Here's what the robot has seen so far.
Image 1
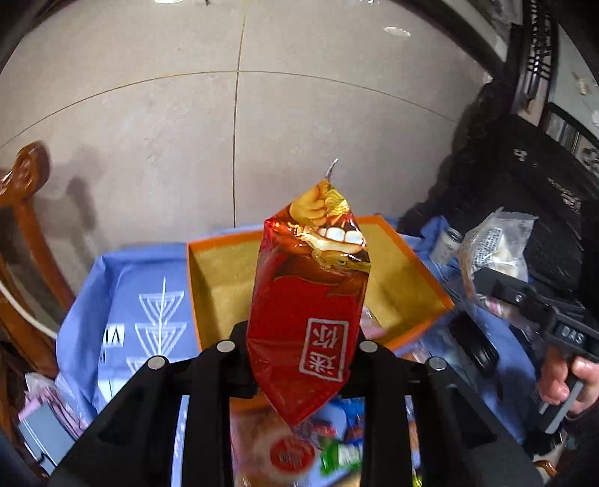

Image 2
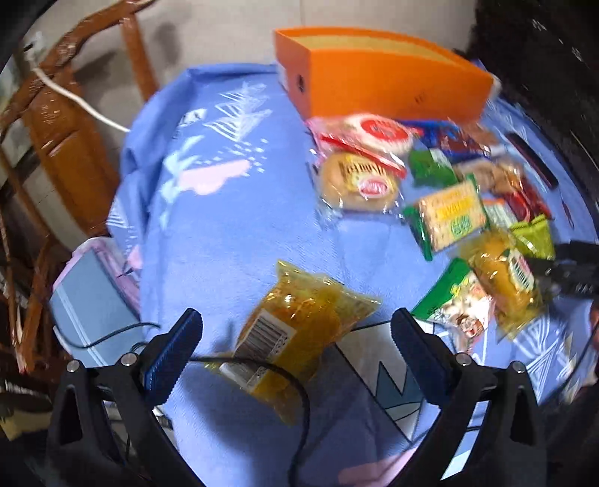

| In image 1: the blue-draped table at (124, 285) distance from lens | 340 mm |
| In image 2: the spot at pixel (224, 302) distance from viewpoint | 178 mm |
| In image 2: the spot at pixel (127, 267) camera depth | 414 mm |
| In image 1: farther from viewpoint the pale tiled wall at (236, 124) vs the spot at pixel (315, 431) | The pale tiled wall at (236, 124) |
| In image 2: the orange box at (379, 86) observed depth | 218 mm |
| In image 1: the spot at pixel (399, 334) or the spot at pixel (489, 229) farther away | The spot at pixel (399, 334) |
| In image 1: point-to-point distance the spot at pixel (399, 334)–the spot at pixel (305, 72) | 450 mm |
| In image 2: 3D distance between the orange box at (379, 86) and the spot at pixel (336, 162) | 141 mm |
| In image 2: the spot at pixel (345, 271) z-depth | 184 mm |
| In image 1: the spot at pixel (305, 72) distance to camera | 278 mm |
